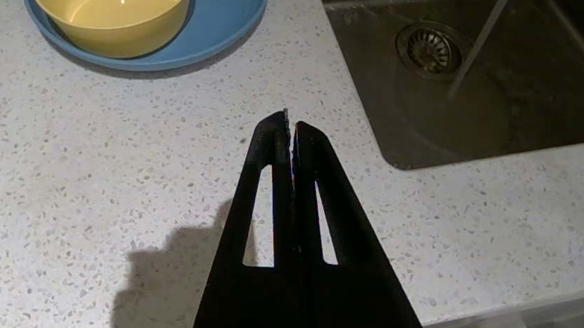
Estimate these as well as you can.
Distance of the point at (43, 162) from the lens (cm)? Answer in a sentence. The depth of the point at (43, 162) is 28.5 cm.
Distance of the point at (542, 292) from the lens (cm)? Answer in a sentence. The depth of the point at (542, 292) is 29.6 cm.
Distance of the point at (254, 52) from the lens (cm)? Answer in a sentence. The depth of the point at (254, 52) is 35.2 cm.
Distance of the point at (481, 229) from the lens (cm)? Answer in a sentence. The depth of the point at (481, 229) is 30.9 cm.
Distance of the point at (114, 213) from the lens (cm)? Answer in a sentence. The depth of the point at (114, 213) is 27.6 cm.
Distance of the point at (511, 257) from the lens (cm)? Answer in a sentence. The depth of the point at (511, 257) is 30.3 cm.
